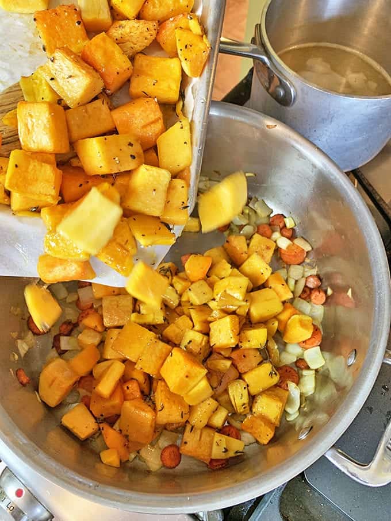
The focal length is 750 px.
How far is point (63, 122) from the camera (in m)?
0.35
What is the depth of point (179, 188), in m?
0.37
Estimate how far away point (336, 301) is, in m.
0.45
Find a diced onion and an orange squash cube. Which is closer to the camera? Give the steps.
Diced onion: pixel (292, 398), depth ≈ 42.1 cm
Orange squash cube: pixel (109, 154), depth ≈ 34.6 cm
Compare the depths: 34.6 < 42.1
Answer: orange squash cube
